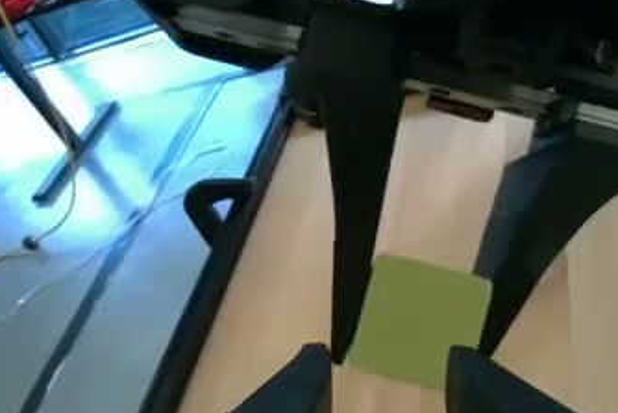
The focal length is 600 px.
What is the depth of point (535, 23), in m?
0.145
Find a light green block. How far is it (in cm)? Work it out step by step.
Position in the image: (424, 315)
Opposite edges: (365, 307), (477, 339)
Apparent size = sqrt((477 - 365)**2 + (339 - 307)**2) = 116 px
Actual size ~ 3.0 cm
Distance = focal length * actual size / apparent size = 600 * 3.0 / 116 = 15.5 cm
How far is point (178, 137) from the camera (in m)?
2.614
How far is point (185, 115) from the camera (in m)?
2.726
